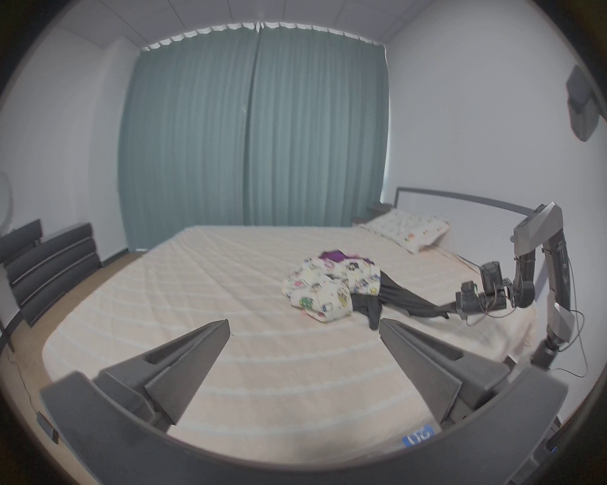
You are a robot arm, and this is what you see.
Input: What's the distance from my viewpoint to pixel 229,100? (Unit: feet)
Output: 4 feet.
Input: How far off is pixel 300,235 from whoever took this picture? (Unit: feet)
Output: 4 feet.
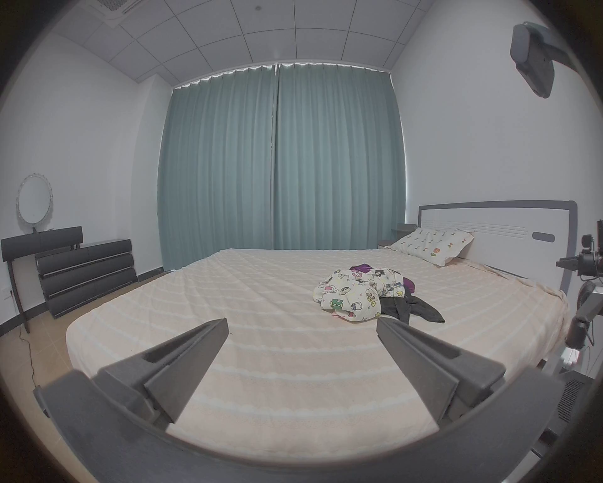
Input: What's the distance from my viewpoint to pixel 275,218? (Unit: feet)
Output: 6 feet.
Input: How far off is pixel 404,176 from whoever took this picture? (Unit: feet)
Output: 6 feet.
